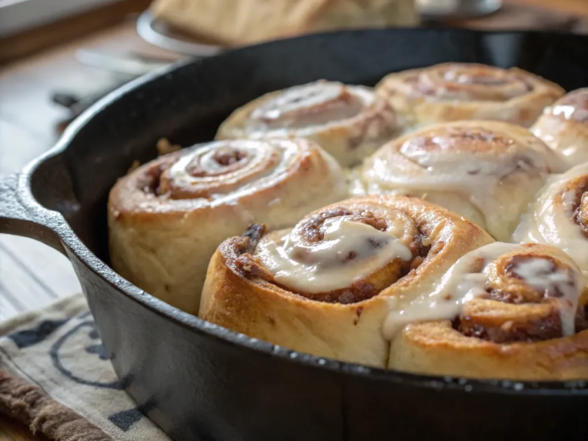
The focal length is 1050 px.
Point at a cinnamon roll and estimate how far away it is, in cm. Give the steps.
Location: (335, 275)
Edge pixels: (201, 313), (486, 233)
Size in pixels = sqrt((486 - 201)^2 + (313 - 233)^2) = 296 px
True size: about 9.3 cm
Depth = focal length * true size / size in pixels = 1050 * 9.3 / 296 = 33.0 cm
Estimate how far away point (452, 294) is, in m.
0.32
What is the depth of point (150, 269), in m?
0.38
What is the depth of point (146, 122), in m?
0.46
